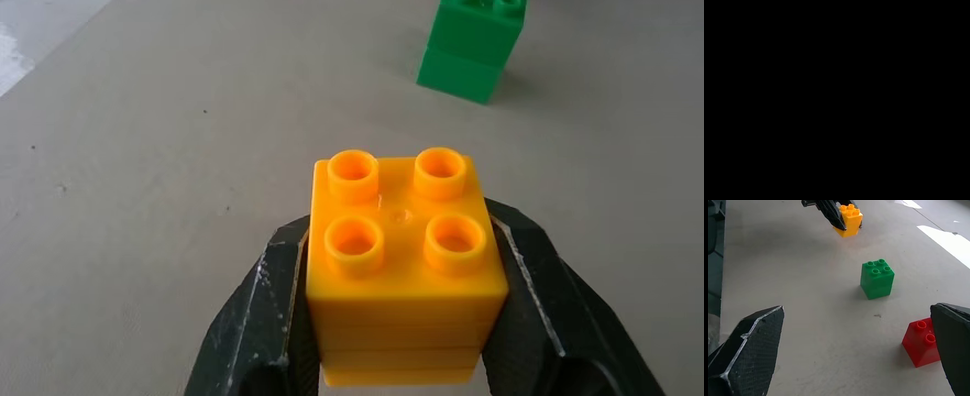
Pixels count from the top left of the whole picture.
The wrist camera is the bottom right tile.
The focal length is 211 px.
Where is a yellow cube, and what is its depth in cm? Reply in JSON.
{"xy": [849, 219], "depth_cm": 31.8}
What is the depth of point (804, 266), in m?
0.312
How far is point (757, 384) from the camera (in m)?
0.071
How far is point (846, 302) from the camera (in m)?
0.265
